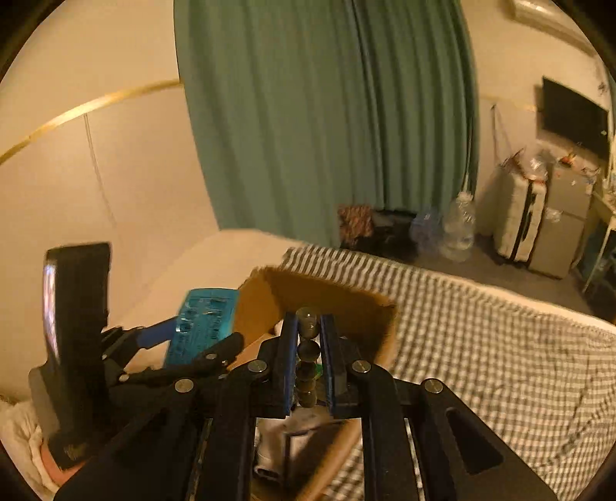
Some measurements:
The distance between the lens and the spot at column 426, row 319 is 39 centimeters.
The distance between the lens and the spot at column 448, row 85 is 118 centimeters.
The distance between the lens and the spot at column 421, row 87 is 131 centimeters.
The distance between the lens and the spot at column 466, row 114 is 123 centimeters.
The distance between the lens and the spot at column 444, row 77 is 115 centimeters.
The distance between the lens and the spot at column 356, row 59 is 132 centimeters.
